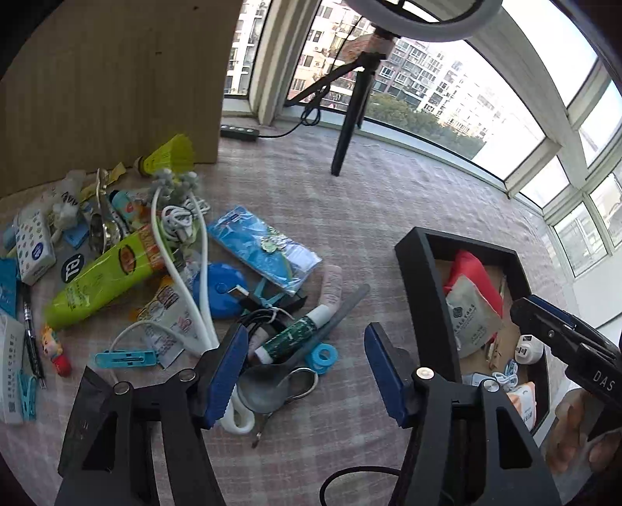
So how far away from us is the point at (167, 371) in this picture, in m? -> About 0.159 metres
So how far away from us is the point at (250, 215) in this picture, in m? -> About 0.246 metres
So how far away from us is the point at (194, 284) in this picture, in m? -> About 0.184 metres
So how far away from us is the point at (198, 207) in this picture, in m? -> About 0.206 metres
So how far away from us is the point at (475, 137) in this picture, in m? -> About 0.473 metres
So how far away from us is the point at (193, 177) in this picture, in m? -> About 0.198 metres
